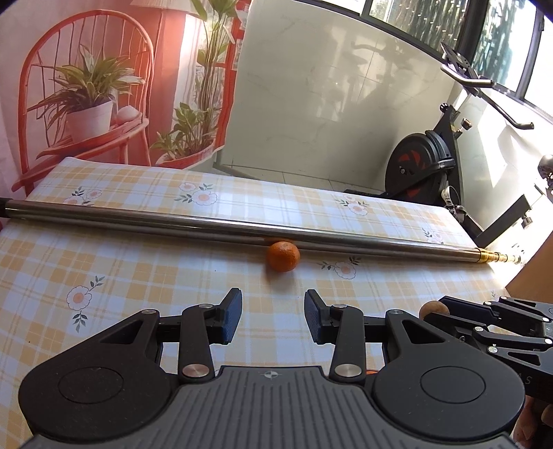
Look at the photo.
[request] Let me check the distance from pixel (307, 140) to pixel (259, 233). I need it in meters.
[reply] about 1.189 m
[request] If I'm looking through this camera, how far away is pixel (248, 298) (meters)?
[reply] about 0.265 m
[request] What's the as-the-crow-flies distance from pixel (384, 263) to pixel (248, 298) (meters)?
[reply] about 0.208 m
